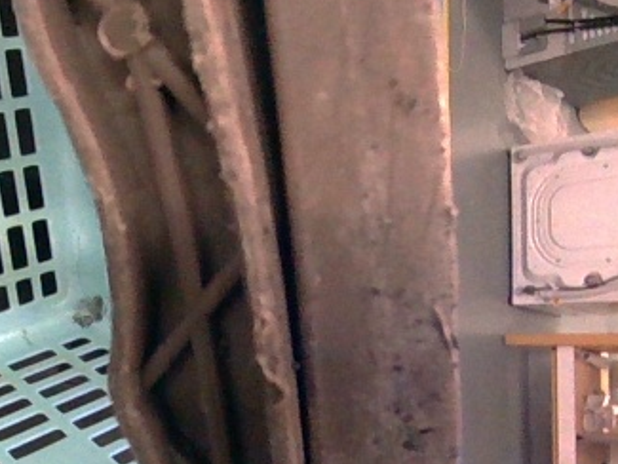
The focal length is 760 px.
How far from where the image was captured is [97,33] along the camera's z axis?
2.76 inches

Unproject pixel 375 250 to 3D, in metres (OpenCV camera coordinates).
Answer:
(0.006, 0.002, 0.070)

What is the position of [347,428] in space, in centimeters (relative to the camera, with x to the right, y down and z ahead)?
(0.3, 1.8, 6.9)

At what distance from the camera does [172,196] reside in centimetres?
7.2

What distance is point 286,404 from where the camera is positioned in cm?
6.8

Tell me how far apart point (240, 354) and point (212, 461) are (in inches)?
0.42

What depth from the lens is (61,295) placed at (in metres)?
0.353

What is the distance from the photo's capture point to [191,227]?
7.3cm

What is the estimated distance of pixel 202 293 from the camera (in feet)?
0.239

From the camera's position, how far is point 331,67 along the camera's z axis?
0.069 metres

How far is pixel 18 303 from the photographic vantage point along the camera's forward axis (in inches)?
13.46

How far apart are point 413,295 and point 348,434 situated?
1.4cm

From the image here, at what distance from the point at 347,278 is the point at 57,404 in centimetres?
25.5

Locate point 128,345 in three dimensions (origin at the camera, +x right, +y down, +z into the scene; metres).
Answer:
(-0.018, 0.011, 0.072)

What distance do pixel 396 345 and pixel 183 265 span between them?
0.021 metres

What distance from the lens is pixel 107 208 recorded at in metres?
0.072

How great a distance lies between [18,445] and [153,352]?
23.3cm
